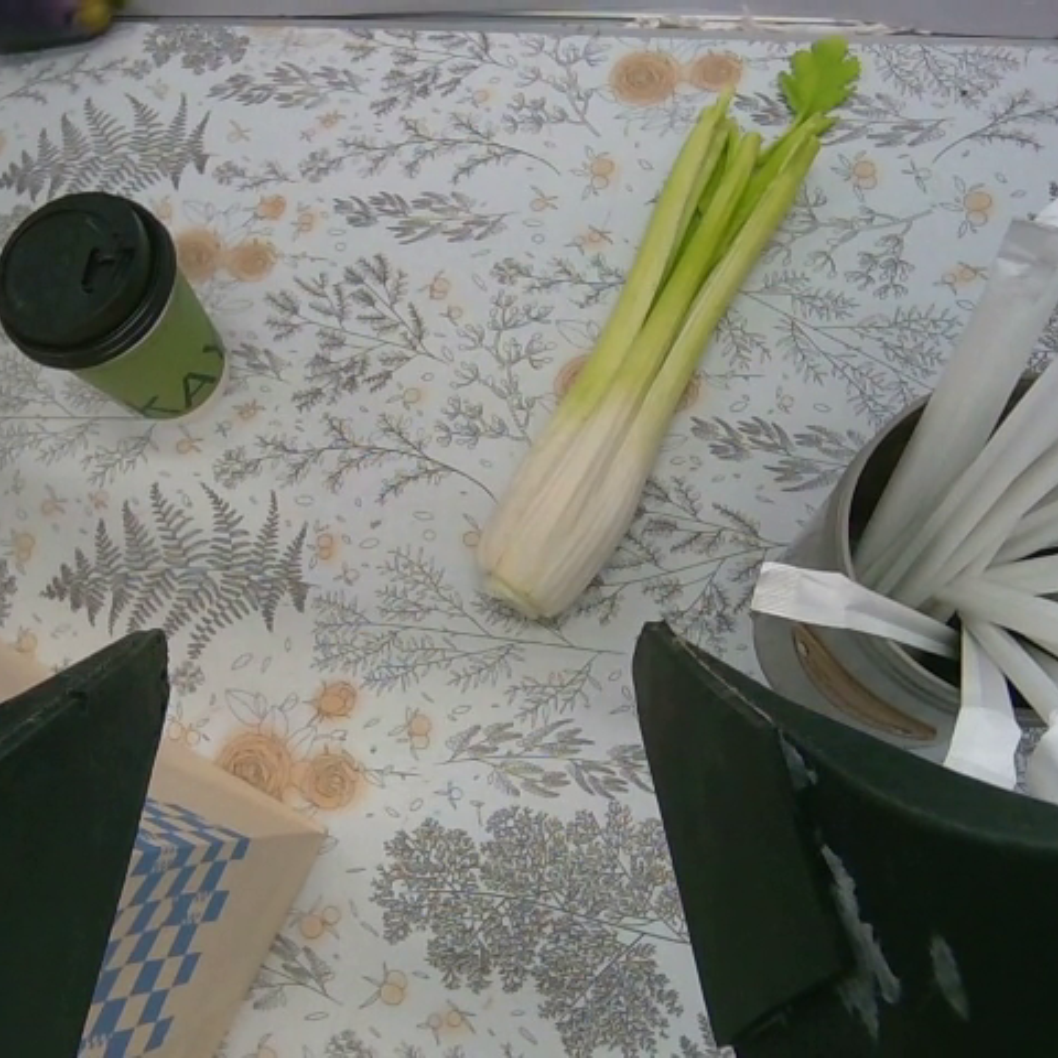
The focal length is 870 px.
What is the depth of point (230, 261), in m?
0.53
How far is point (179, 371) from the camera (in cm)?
44.8
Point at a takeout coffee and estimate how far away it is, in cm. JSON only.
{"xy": [111, 305], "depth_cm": 38.8}
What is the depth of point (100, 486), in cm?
50.2
